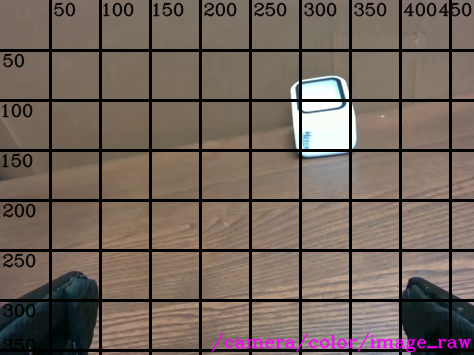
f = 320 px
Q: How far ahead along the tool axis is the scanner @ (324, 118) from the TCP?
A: 39.0 cm ahead.
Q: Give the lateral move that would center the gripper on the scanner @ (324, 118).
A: 11.4 cm to the right or so.
